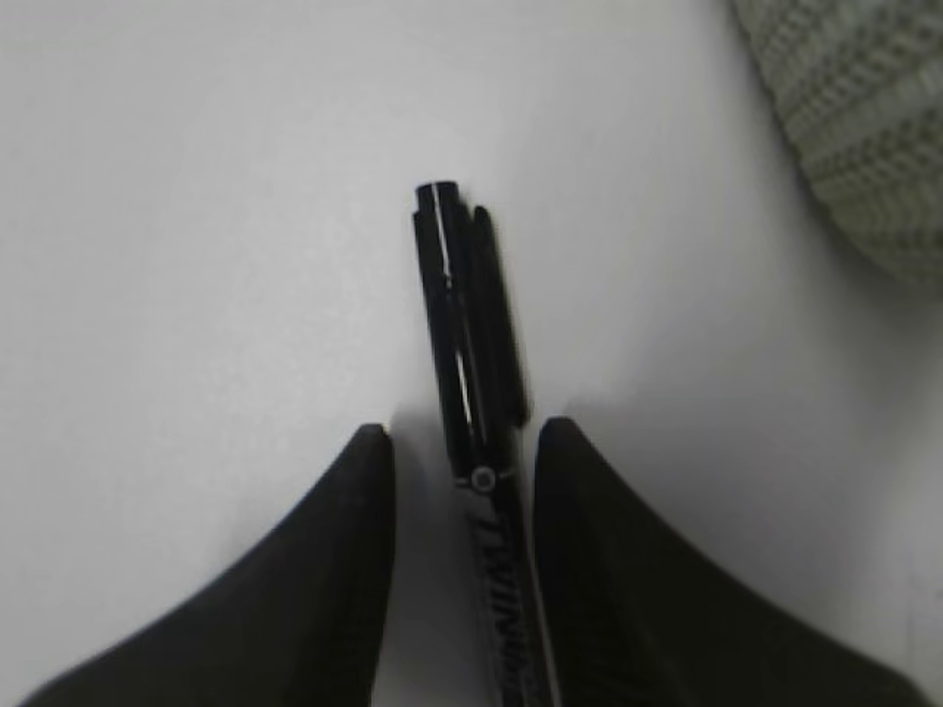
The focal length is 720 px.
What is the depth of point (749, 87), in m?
0.12
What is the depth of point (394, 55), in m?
0.12
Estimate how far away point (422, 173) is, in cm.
12.5
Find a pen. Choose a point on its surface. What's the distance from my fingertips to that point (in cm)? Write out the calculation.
Where the fingertips would meet: pixel (467, 477), depth ~ 12.1 cm
Pen: pixel (482, 398), depth ~ 11.6 cm
Ahead = object depth - fingertip depth = 11.6 - 12.1 = -0.5 cm
Right of the fingertips ~ 0.2 cm
Down from the fingertips ~ -1.4 cm
Distance = sqrt(ahead**2 + right**2 + down**2) = sqrt((-0.5)**2 + 0.2**2 + (-1.4)**2) = 1.5 cm
